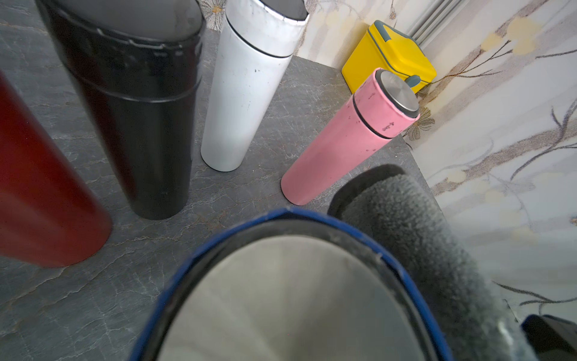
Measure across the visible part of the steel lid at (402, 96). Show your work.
Real size: about 5.5 cm
Opposite edges: (378, 70), (418, 113)
Apparent size = sqrt((418 - 378)^2 + (113 - 70)^2) = 59 px
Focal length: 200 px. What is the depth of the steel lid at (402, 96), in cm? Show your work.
Distance = focal length * real size / apparent size = 200 * 5.5 / 59 = 18.6 cm
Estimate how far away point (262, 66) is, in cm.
17.1
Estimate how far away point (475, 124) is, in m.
0.56
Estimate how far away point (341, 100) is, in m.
0.58
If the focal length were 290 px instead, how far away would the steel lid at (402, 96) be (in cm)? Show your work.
Distance = focal length * real size / apparent size = 290 * 5.5 / 59 = 27.0 cm
